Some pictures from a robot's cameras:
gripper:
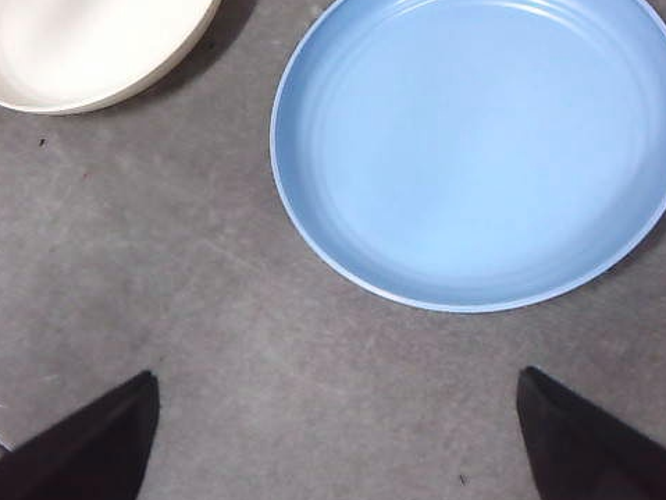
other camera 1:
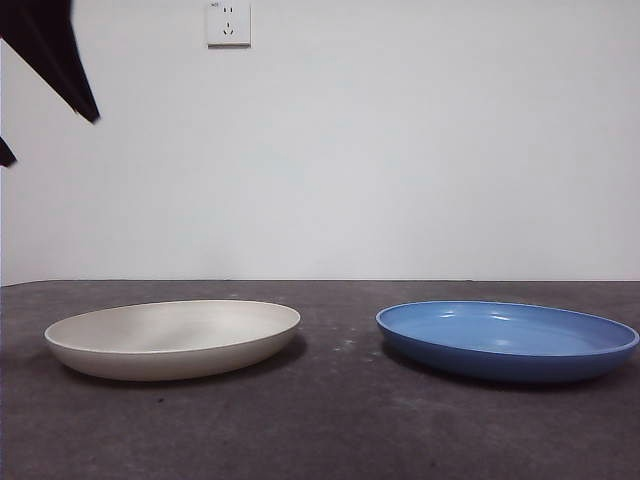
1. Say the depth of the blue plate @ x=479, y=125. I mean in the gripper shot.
approx. 0.323 meters
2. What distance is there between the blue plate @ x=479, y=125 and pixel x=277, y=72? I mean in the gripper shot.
approx. 0.124 meters
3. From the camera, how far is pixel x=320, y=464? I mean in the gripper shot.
approx. 0.294 meters
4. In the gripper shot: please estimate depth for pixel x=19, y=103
approx. 0.375 meters
